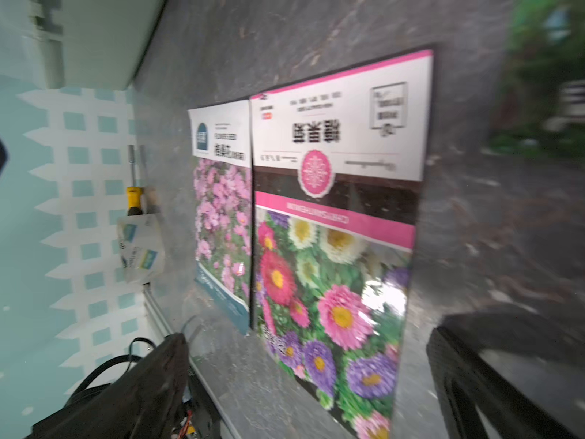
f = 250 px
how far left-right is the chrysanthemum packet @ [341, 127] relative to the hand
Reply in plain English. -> Estimate: 0.015 m right.
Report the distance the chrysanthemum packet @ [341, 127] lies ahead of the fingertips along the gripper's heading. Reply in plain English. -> Roughly 0.060 m.
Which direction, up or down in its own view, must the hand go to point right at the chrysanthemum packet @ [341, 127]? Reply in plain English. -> It's up.
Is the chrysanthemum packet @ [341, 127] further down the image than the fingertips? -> No.
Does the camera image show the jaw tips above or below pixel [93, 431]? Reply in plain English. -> The jaw tips appear above pixel [93, 431] in the camera image.
